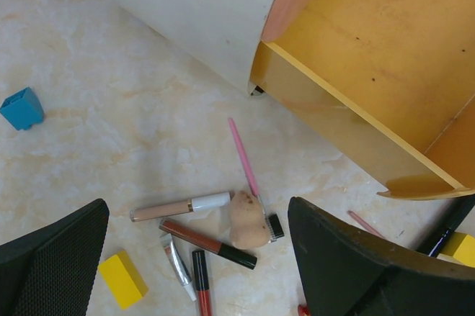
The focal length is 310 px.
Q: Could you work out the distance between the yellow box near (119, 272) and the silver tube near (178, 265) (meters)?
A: They're about 0.058 meters apart.
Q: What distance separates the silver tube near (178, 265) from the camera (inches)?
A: Estimated at 12.3 inches.
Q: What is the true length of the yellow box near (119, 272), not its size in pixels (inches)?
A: My estimate is 1.9 inches.
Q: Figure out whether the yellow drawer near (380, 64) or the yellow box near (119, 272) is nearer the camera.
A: The yellow drawer, by the look of it.
